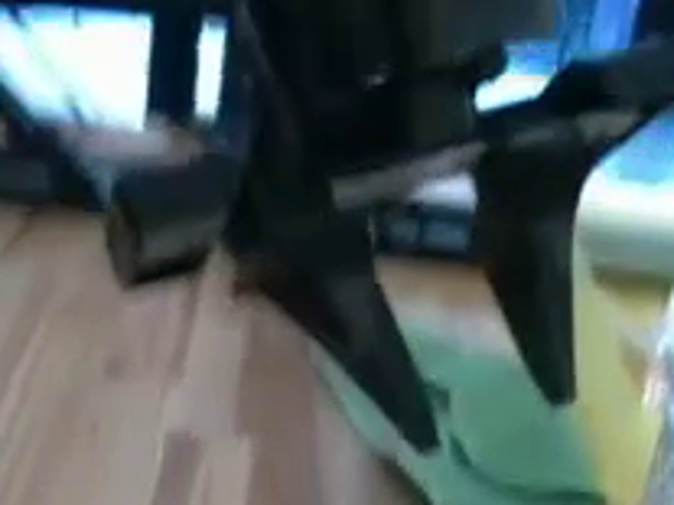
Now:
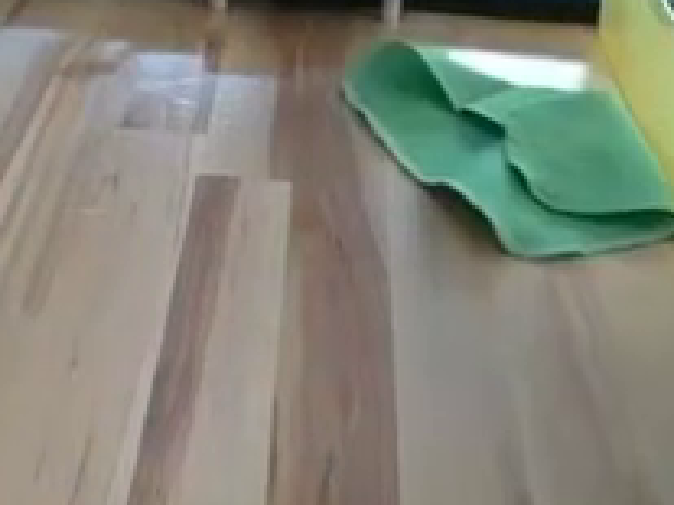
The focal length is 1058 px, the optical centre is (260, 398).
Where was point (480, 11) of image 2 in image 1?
[437, 255]
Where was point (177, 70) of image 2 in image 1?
[156, 315]
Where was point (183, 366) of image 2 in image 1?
out of view
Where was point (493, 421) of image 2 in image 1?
out of view
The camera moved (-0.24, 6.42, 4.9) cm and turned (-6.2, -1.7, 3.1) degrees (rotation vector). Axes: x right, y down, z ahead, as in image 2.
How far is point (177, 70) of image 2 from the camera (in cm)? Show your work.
In image 1: (156, 315)
Lens distortion: small
Corrected for the turn = (156, 315) rotated by (6.2, 1.7, -3.1) degrees = (179, 204)
Disparity in y = 204 - 70 = 134 px
Pixels from centre = 204 - 398 = -194 px
Depth = (focal length · move down - pixels from centre · move ahead) / disparity = (1058 · 6.42 - (-194) · 4.9) / 134 = (6792.36 - (-950.6)) / 134 = 7742.96 / 134 = 57.8 cm
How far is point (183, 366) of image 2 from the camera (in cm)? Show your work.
In image 1: out of view, so can't triangulate
Depth by eye ≈ 39.0 cm
